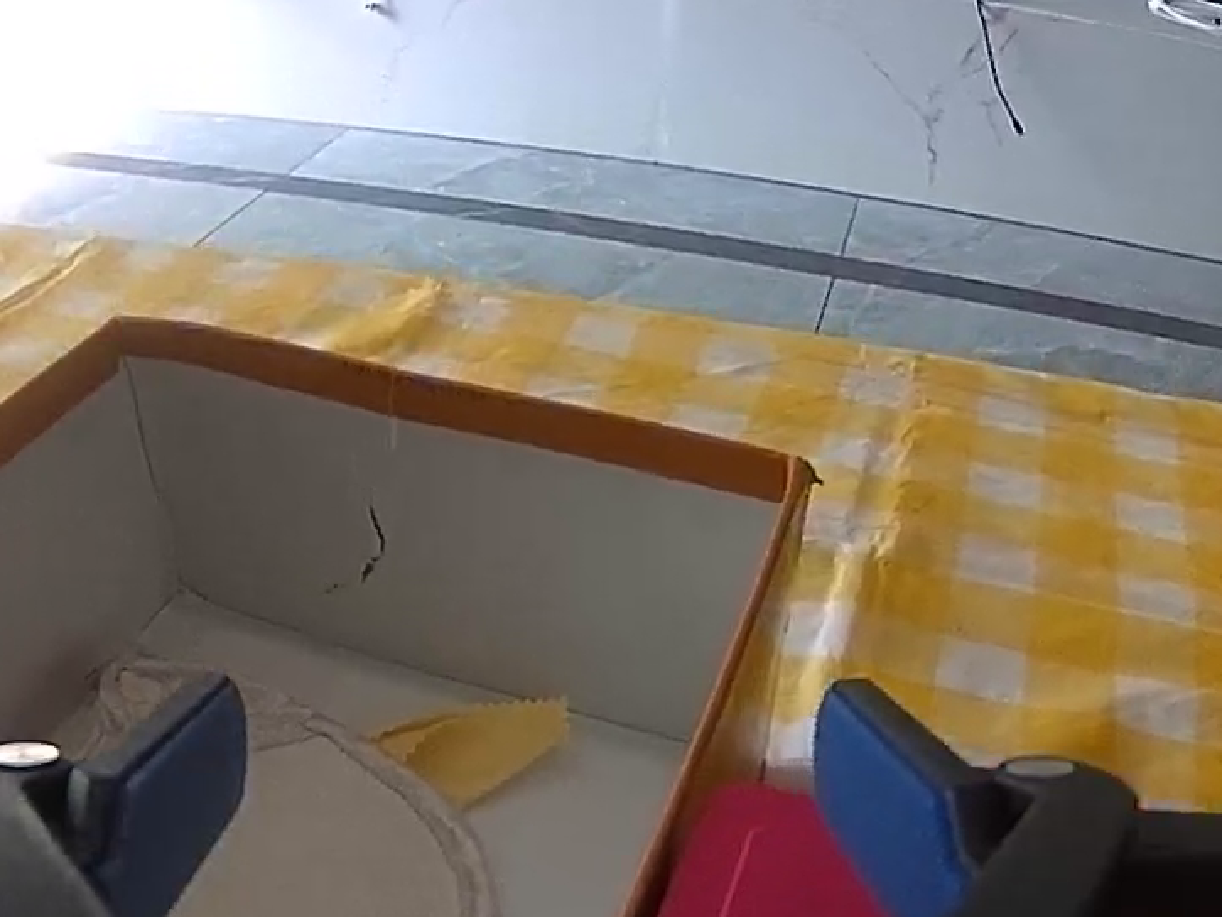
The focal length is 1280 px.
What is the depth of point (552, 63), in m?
1.732
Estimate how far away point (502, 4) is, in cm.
171.2
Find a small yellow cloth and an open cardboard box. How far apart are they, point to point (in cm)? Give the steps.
Small yellow cloth: at (480, 748), depth ≈ 36.1 cm
Open cardboard box: at (454, 428), depth ≈ 33.7 cm
Offset in the image plane ≈ 9.4 cm
Depth offset = 36.1 - 33.7 = 2.4 cm
Distance = sqrt(offset in the image plane^2 + depth offset^2) = sqrt(9.4^2 + 2.4^2) = 9.7 cm
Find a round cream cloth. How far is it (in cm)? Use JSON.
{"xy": [353, 884], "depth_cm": 32.6}
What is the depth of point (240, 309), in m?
0.599
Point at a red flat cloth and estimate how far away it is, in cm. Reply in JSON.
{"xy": [758, 900], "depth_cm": 19.6}
